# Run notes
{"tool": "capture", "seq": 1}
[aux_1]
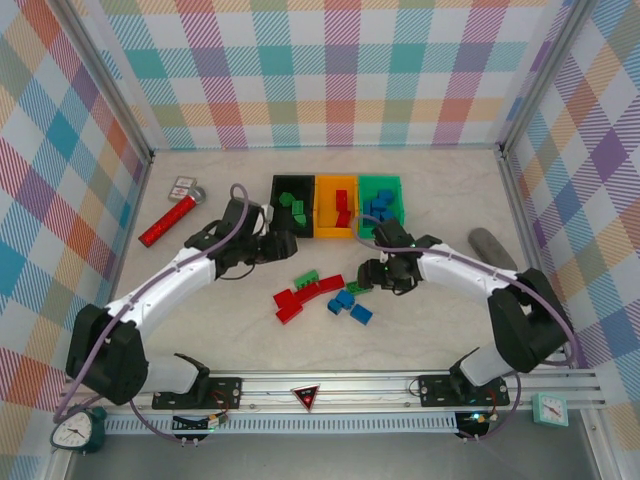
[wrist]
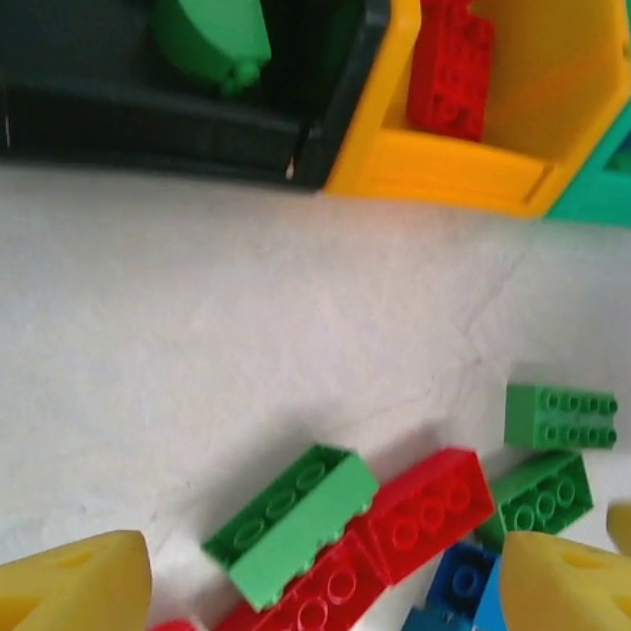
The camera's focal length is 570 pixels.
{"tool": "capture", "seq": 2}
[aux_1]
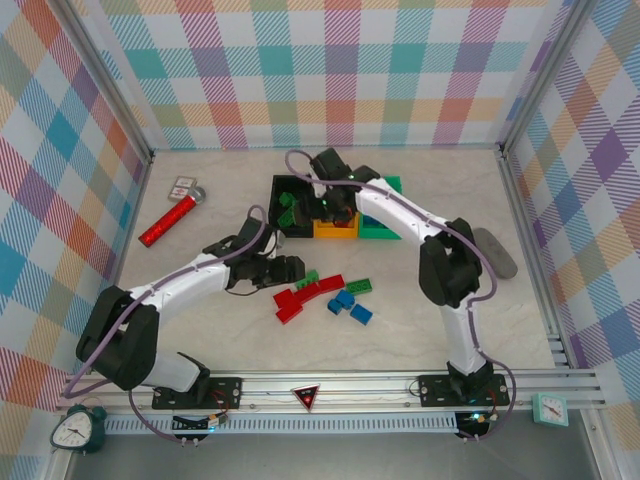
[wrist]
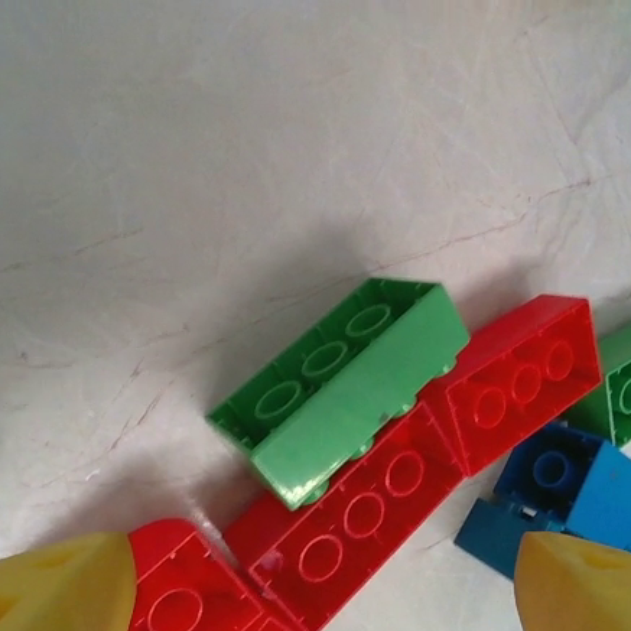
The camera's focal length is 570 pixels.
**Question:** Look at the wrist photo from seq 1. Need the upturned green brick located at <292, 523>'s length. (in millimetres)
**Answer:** 64 mm

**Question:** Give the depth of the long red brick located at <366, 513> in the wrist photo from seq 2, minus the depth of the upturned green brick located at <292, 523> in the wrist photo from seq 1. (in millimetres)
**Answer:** -46 mm

